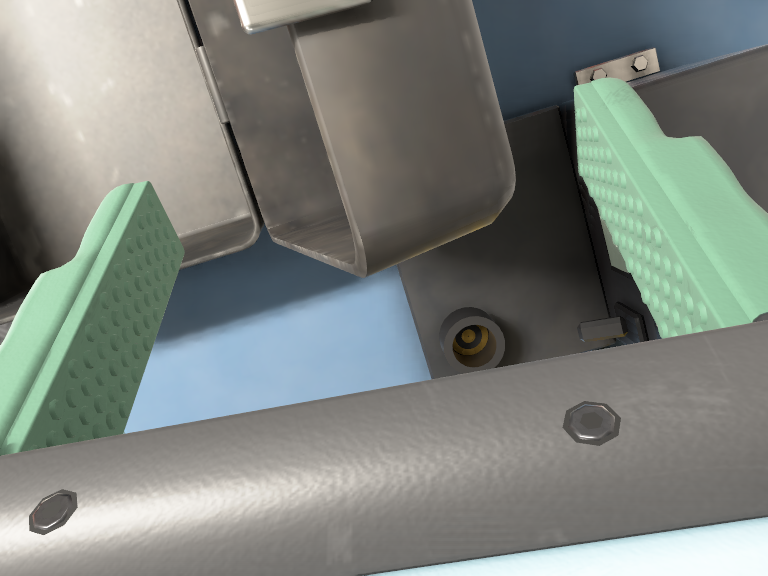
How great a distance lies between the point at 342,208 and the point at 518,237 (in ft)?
0.542

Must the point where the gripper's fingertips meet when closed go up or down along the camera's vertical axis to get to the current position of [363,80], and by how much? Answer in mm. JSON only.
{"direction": "up", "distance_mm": 29}

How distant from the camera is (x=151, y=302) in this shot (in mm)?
138

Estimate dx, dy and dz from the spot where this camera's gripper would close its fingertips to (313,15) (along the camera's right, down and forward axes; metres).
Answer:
(-0.013, -0.041, 0.017)

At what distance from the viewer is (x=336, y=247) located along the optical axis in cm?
24.7

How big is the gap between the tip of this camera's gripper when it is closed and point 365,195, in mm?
31

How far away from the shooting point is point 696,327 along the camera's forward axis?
0.090 m

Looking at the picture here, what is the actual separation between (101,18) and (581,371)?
49.5 cm

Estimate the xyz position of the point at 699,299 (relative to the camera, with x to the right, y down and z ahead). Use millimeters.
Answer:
(40, 1, 88)

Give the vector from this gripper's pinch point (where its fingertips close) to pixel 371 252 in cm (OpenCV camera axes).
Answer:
(0.1, 1.5, 3.4)

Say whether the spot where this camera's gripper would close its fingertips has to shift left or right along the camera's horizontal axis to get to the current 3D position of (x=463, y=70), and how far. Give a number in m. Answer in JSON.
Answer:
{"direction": "right", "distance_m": 0.026}

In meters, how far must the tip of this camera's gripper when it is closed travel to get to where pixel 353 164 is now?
0.030

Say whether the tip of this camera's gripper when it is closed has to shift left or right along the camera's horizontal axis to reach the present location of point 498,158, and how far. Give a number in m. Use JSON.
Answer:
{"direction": "right", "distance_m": 0.036}

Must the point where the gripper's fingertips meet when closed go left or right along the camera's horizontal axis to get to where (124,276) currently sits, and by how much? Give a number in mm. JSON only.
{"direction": "left", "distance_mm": 45}

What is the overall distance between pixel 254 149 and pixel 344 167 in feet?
0.672

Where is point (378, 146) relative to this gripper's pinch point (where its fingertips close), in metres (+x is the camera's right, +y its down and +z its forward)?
(0.003, -0.012, 0.030)

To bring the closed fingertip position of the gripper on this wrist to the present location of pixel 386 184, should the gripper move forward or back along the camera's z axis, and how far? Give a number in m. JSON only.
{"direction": "forward", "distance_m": 0.032}

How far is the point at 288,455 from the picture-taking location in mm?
64

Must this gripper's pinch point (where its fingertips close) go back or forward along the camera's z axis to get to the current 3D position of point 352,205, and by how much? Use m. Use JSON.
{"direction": "forward", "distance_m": 0.030}

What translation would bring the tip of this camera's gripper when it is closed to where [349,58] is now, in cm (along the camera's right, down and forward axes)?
(-0.5, -3.4, 2.5)
